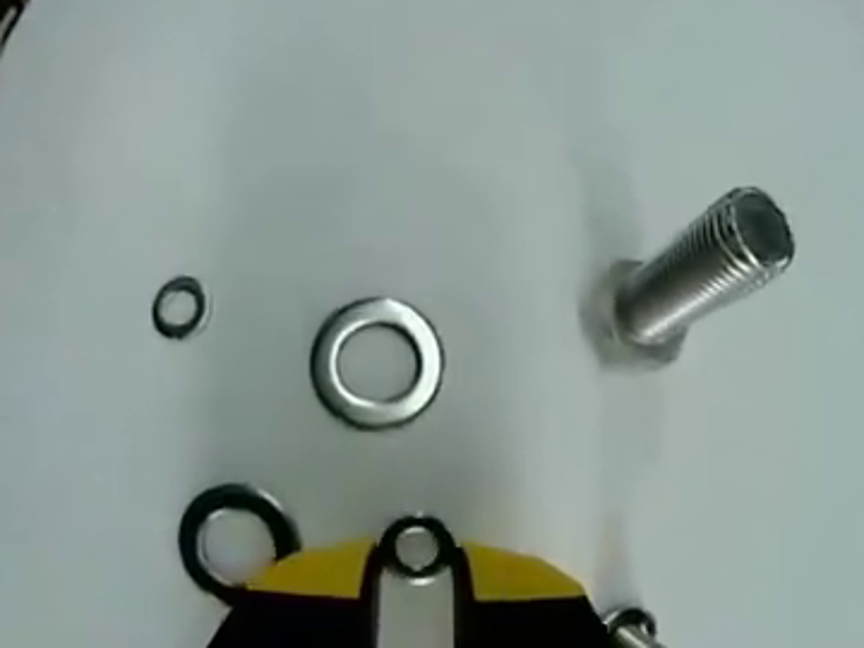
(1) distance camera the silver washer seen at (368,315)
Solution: Approximately 138 mm
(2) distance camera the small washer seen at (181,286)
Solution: Approximately 142 mm
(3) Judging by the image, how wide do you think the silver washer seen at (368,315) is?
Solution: Approximately 35 mm
